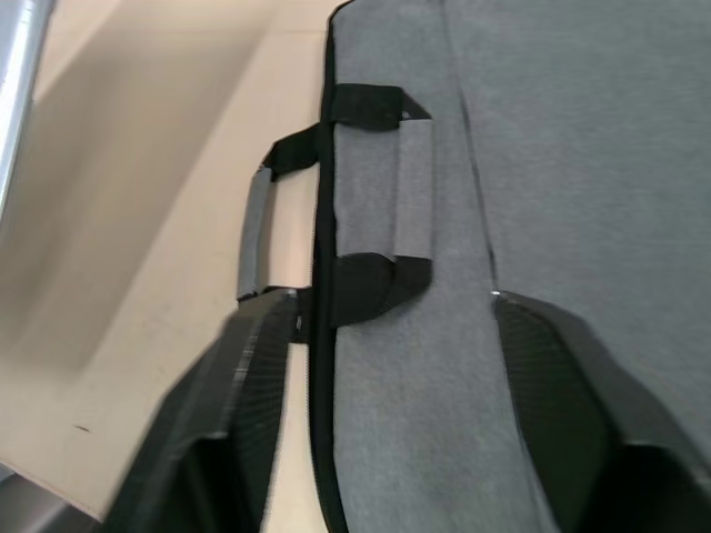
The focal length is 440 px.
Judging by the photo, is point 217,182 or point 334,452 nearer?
point 334,452

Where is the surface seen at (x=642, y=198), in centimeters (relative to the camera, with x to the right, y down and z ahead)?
(13.6, -3.2, 20.7)

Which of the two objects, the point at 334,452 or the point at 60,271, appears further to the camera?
the point at 60,271

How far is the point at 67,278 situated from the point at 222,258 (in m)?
0.119

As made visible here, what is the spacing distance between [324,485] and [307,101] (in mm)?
266

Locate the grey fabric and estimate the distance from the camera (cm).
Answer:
(532, 133), 24.0 cm

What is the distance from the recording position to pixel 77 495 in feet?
0.706

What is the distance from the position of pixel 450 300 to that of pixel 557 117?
12.5cm

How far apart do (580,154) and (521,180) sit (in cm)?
3.4

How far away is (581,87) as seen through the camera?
9.81 inches

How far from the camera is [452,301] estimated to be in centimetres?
20.7

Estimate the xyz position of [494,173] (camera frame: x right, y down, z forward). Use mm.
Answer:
(73, -49, 234)

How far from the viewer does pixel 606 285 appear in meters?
0.192

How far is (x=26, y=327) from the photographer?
0.925 ft

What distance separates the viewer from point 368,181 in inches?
9.93

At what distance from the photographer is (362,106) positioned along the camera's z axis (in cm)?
27.1

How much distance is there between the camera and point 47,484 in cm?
22.2
